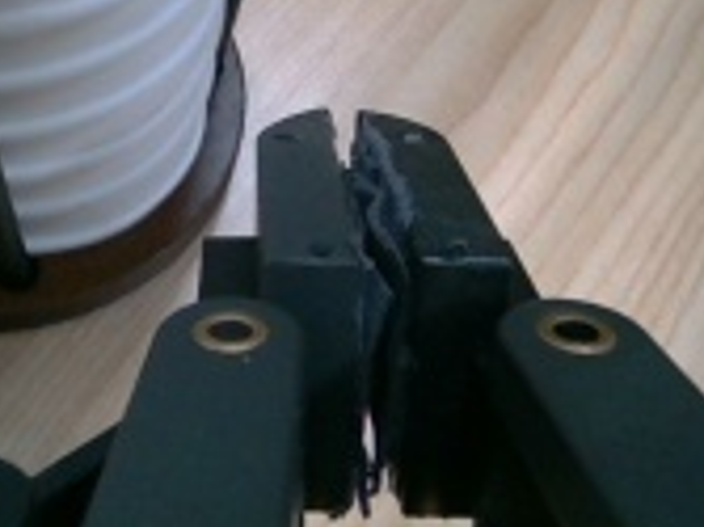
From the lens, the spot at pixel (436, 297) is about 8.2 cm away.
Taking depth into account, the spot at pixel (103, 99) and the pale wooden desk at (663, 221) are 14.2 cm apart.
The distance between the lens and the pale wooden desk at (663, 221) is 23.0 cm.
